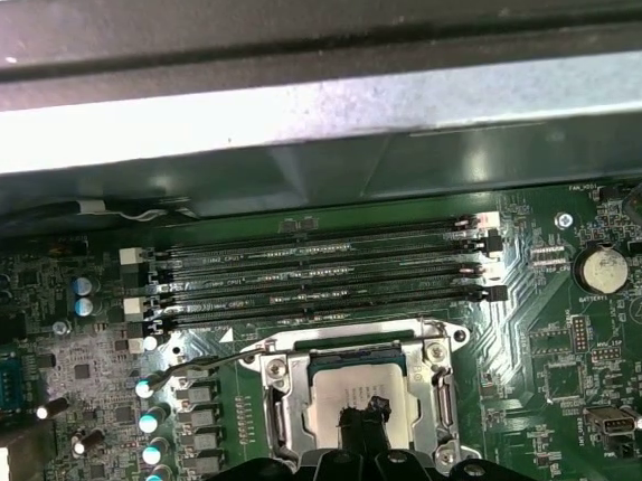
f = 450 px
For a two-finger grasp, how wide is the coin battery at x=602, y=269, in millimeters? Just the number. 23
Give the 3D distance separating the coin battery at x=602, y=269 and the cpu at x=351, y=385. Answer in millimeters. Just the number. 122
